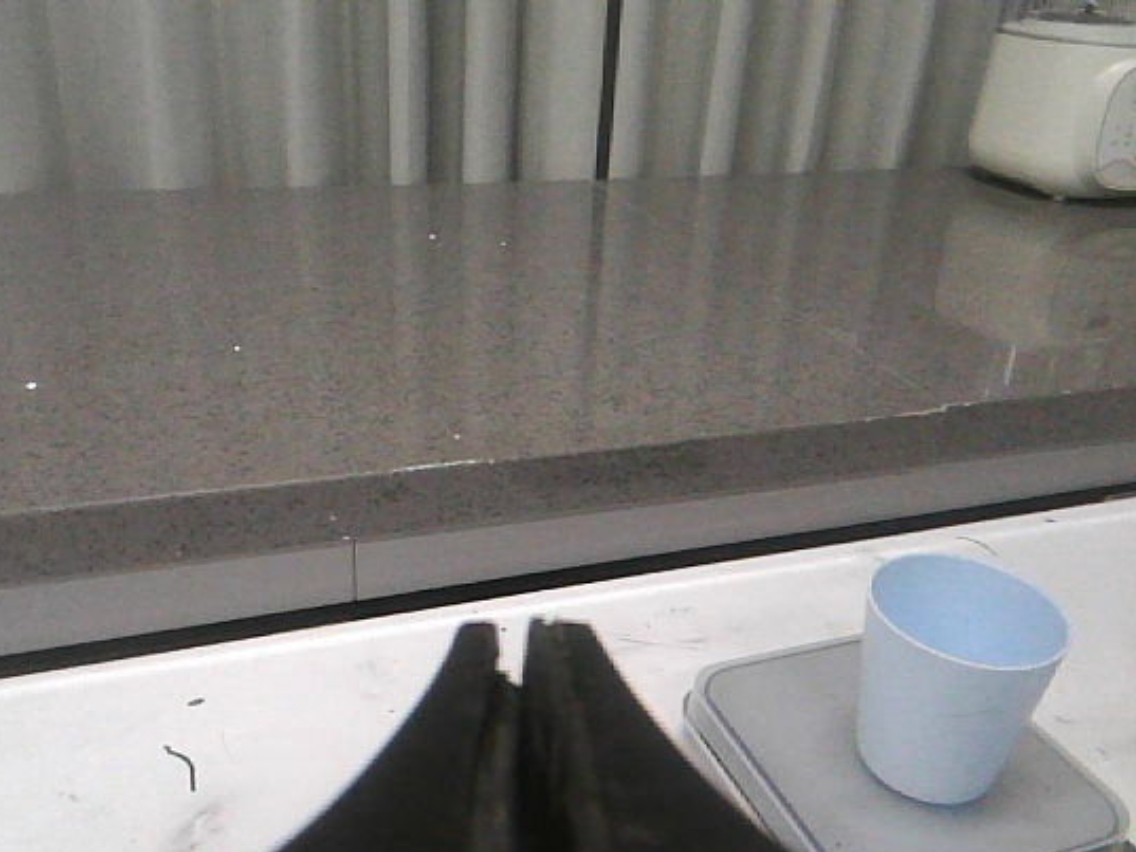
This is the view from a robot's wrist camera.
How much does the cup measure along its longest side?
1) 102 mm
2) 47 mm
1
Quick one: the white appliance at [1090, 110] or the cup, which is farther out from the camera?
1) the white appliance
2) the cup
1
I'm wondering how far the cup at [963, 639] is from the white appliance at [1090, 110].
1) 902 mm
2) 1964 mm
1
